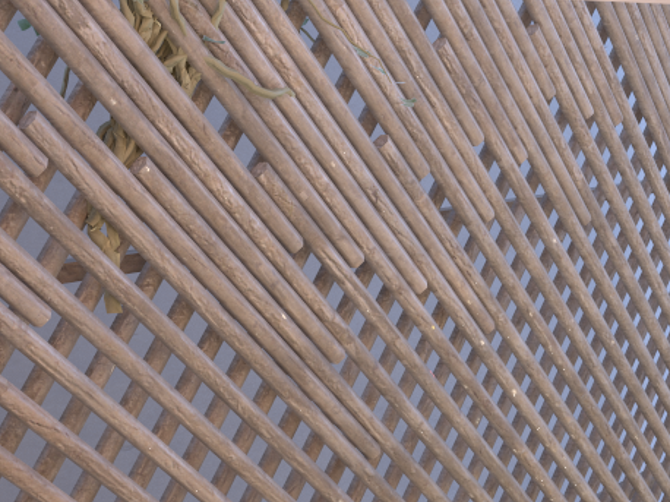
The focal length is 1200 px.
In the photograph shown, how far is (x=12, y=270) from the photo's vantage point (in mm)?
1708

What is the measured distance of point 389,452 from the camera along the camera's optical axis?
7.52 ft

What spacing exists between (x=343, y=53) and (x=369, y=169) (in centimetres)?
19

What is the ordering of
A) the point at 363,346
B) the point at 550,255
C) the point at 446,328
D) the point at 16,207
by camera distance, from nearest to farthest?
1. the point at 16,207
2. the point at 363,346
3. the point at 550,255
4. the point at 446,328

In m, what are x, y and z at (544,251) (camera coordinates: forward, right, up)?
(2.80, 0.47, 0.00)

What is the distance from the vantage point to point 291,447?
2.08 meters

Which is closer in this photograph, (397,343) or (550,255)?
(397,343)

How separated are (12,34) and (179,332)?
64.3 inches

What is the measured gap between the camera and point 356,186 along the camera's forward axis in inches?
86.8

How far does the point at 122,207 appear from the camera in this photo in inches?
72.0

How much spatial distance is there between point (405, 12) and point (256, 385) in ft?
5.74

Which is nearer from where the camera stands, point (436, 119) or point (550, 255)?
point (436, 119)

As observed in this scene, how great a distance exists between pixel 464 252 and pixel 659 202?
0.83 meters

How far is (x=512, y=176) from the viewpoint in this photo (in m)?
2.57

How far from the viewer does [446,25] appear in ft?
7.86

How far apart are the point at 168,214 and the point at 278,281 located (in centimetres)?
23

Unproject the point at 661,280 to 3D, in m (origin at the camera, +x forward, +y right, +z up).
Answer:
(3.07, 0.81, -0.07)

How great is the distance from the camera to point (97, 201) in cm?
180

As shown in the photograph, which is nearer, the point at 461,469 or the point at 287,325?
the point at 287,325

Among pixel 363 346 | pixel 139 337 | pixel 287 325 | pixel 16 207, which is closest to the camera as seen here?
pixel 16 207

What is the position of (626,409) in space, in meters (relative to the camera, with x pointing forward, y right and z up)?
(2.96, 0.72, -0.37)

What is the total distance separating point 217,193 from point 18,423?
475mm

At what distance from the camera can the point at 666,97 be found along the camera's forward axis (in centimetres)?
303
